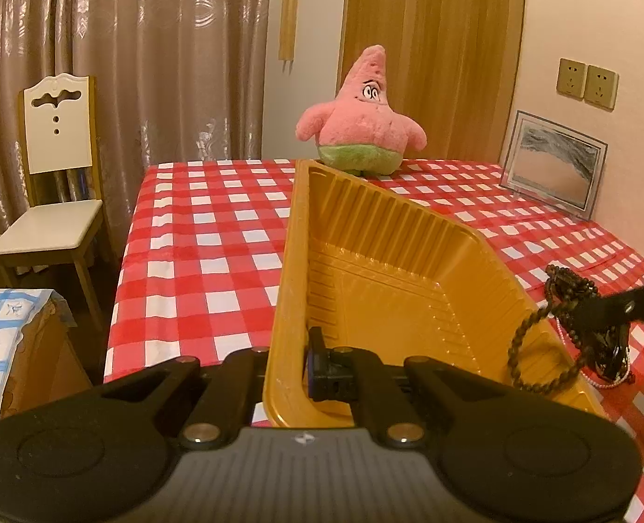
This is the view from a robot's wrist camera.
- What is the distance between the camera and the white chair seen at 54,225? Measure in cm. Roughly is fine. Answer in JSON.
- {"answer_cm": 99}
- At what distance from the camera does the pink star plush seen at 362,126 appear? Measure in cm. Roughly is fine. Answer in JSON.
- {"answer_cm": 55}
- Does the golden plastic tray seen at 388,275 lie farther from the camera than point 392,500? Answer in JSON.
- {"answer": true}
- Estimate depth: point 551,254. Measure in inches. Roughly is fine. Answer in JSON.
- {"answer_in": 18}
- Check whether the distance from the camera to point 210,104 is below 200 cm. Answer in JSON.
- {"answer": true}
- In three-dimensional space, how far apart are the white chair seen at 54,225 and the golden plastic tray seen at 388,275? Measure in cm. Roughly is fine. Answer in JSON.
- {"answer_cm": 124}
